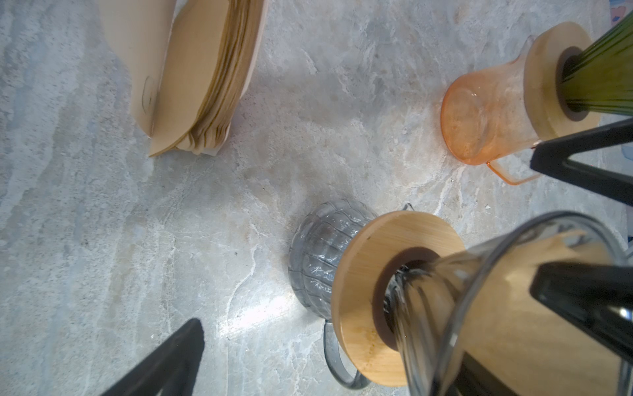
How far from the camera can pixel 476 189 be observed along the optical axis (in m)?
0.30

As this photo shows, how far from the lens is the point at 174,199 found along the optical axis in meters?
0.19

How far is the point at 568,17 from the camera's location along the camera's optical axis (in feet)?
1.17

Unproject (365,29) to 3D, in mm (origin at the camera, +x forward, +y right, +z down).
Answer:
(242, 59, -177)

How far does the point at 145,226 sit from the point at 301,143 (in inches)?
6.00

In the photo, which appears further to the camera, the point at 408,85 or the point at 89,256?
the point at 408,85

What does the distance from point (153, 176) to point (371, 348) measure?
0.20 meters

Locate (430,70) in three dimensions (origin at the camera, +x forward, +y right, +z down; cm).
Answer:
(27.2, 14.7, -15.2)

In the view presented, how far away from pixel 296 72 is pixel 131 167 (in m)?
0.17

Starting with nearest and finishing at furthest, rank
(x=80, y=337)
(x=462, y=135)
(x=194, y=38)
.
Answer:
(x=194, y=38), (x=80, y=337), (x=462, y=135)

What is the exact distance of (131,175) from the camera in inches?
7.06

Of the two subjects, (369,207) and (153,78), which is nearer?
(153,78)

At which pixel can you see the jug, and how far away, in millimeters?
[315,261], 181 millimeters

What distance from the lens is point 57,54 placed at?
6.42 inches

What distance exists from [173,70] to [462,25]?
0.34m

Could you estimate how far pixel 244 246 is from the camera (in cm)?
20.9

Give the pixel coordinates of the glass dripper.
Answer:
[419, 301]

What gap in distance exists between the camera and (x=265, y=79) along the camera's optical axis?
0.21 metres

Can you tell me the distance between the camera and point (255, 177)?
0.690 ft
